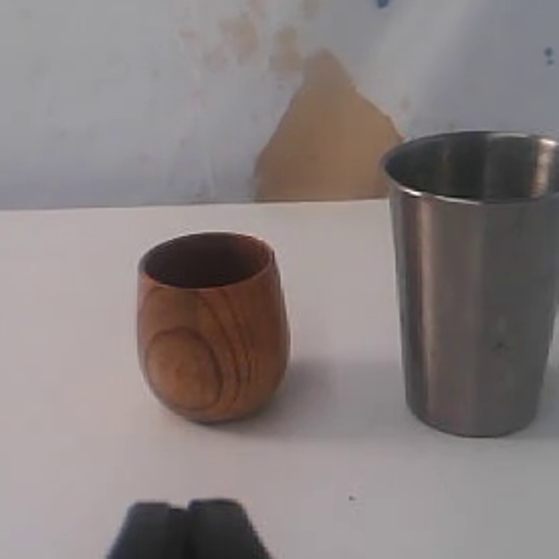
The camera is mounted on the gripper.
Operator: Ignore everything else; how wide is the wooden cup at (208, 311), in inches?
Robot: Best guess: 2.7 in.
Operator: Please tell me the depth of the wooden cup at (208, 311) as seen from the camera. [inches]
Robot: The depth is 17.3 in.
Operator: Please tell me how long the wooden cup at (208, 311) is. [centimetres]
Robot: Somewhere around 9.7 cm.
